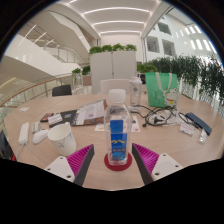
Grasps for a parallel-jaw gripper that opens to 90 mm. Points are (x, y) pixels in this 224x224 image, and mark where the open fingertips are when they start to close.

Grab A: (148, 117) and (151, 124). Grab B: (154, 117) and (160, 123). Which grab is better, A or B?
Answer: B

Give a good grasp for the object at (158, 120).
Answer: [[153, 117], [157, 123]]

